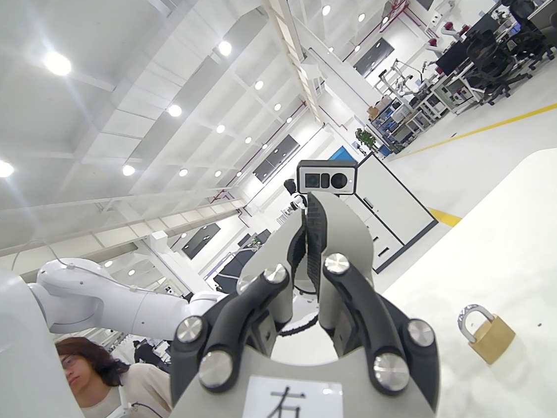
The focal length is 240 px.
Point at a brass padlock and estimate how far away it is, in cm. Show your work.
Location: (493, 337)
Opposite edges: (469, 345), (498, 316)
Size in pixels = √((498 - 469)² + (345 - 316)²) = 41 px
Physical size ≈ 4.4 cm
Depth = focal length · physical size / size in pixels = 240 · 4.4 / 41 = 25.8 cm
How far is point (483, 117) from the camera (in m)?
3.47
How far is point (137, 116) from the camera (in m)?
2.98
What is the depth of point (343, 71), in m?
4.59
